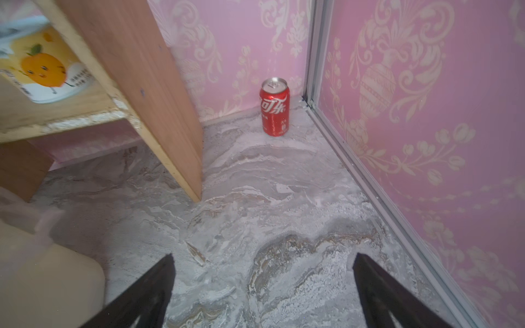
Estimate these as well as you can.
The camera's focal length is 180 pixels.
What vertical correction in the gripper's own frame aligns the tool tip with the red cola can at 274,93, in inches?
Up: 1.4in
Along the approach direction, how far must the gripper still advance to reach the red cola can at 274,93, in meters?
0.325m
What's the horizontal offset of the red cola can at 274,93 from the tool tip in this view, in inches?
Right: 0.8in
